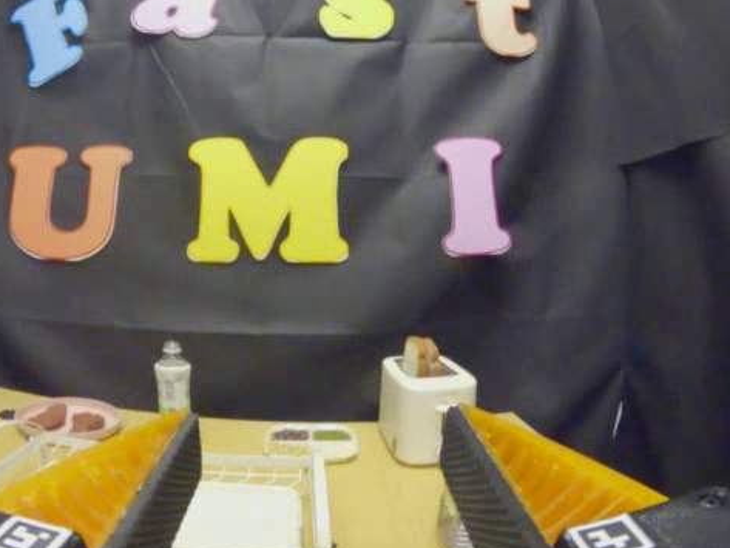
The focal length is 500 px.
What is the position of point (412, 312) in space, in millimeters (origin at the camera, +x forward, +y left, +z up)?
(1090, -105, -98)

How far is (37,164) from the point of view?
0.96 m

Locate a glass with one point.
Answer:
(456, 534)

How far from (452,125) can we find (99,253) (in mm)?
876

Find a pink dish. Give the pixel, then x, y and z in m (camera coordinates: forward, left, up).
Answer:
(70,417), at (0.772, 0.536, -0.325)

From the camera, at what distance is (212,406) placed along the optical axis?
3.393ft

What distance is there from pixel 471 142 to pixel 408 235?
292mm

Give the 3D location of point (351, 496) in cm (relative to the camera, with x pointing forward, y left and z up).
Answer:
(62.3, 1.3, -35.4)

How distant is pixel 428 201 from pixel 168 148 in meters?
0.60

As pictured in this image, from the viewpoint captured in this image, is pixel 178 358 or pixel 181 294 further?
pixel 181 294

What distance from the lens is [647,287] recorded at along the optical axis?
1056 millimetres

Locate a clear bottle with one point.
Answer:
(172, 377)

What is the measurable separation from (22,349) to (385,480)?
870 mm

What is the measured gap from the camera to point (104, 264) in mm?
995

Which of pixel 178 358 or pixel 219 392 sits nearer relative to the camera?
pixel 178 358

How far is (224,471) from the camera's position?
25.65 inches

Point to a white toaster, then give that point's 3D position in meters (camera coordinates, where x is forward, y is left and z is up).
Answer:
(425, 406), at (0.737, -0.094, -0.235)

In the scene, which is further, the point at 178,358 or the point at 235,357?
the point at 235,357

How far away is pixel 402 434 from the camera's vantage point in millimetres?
751

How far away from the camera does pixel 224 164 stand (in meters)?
1.04

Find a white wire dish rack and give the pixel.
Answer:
(258, 519)

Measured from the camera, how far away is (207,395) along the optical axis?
103.3 centimetres
